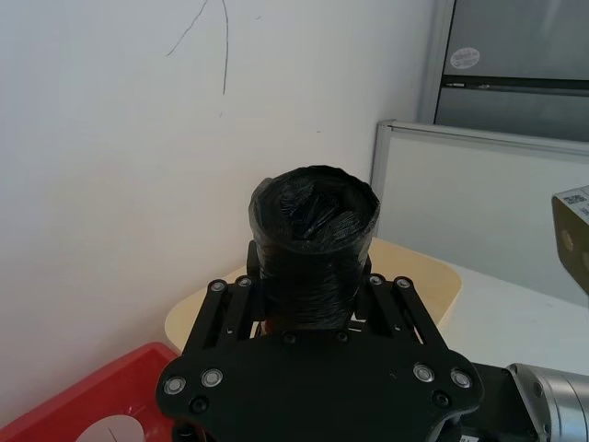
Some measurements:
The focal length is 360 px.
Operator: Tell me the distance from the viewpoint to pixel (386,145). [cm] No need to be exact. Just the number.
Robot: 83
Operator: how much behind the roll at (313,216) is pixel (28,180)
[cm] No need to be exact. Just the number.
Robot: 14
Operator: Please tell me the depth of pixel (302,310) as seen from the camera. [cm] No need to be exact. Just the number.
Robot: 14
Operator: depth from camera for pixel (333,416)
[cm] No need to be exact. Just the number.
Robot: 9
